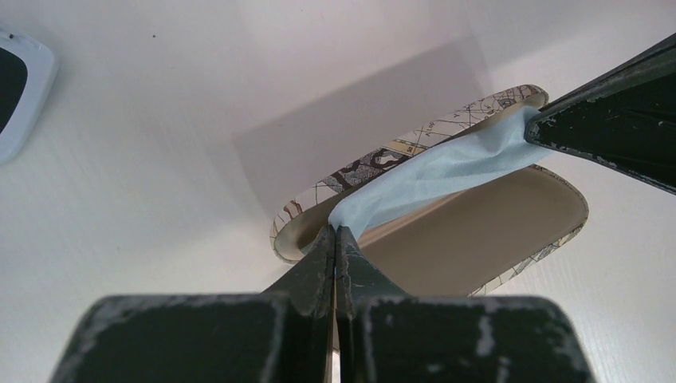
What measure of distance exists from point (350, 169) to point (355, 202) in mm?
16

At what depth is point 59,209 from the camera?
0.573 feet

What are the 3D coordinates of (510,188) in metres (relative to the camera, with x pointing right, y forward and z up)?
(0.102, 0.205, 0.004)

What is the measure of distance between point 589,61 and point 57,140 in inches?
12.79

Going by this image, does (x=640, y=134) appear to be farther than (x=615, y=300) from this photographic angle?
No

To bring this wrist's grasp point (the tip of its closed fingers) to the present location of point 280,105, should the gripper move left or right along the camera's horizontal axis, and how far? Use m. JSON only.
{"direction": "left", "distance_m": 0.032}

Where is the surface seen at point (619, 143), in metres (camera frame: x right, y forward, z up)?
(0.112, 0.137, 0.021)

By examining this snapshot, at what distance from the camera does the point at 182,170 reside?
0.18m

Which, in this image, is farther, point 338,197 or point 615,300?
point 615,300

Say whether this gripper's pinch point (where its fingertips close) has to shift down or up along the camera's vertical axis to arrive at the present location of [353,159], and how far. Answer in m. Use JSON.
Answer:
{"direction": "up", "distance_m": 0.038}

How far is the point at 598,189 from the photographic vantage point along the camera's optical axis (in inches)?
9.43

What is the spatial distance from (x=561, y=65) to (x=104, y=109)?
278 millimetres

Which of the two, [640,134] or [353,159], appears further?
[353,159]

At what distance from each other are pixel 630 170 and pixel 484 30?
0.12 meters

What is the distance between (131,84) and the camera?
0.18 m

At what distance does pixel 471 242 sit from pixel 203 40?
18.1 centimetres

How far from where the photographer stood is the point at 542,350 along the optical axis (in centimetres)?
3.0

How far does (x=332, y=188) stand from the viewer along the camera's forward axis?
0.491ft

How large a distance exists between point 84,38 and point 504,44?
24.0cm

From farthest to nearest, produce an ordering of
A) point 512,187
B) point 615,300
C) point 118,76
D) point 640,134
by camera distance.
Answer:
1. point 615,300
2. point 512,187
3. point 118,76
4. point 640,134

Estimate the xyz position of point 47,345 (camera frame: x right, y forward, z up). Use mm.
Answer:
(-153, 178, -79)

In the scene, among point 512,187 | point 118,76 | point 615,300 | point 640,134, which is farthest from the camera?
point 615,300

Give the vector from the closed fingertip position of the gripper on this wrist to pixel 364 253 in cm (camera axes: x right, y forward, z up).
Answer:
(1.5, 4.4, -1.6)

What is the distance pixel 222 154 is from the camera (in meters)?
0.19

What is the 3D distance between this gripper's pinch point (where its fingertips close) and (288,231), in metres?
0.02

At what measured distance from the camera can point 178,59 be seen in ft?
0.60

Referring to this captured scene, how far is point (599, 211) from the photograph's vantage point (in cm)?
24.1
